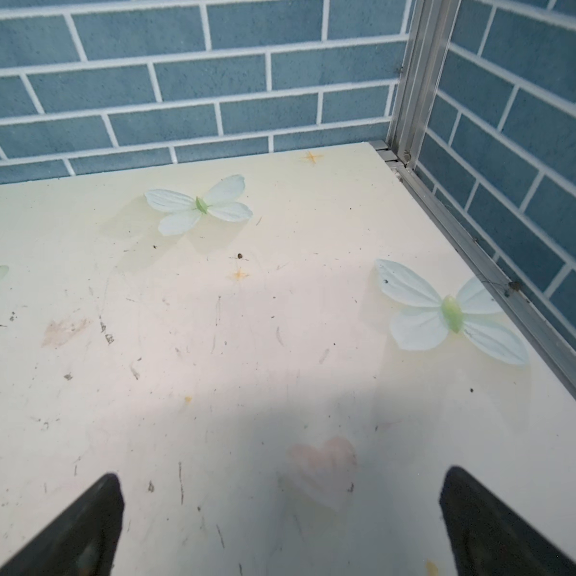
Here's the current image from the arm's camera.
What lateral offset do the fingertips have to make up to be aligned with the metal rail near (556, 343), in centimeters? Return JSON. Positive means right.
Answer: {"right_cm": 20.3}
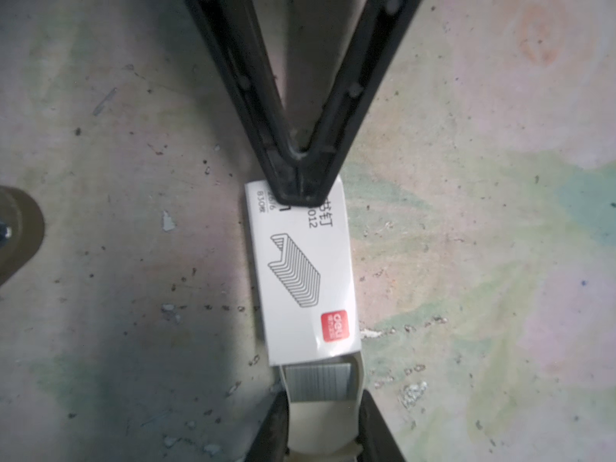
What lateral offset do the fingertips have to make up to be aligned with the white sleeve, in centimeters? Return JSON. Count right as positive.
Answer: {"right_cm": -0.4}
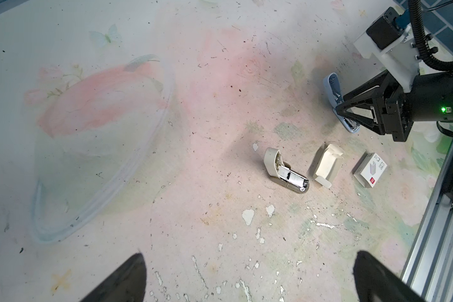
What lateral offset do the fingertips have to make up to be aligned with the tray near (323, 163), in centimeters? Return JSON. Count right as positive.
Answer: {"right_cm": 13.0}
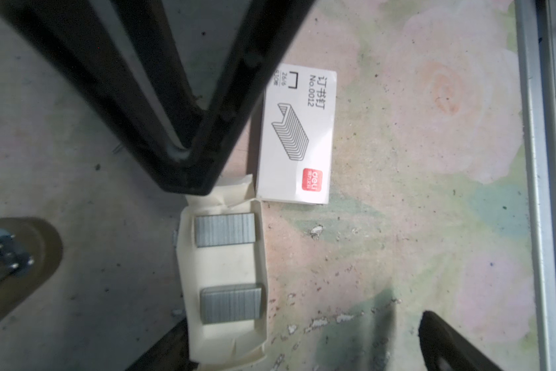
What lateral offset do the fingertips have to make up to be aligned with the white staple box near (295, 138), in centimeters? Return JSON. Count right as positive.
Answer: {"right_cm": -0.5}
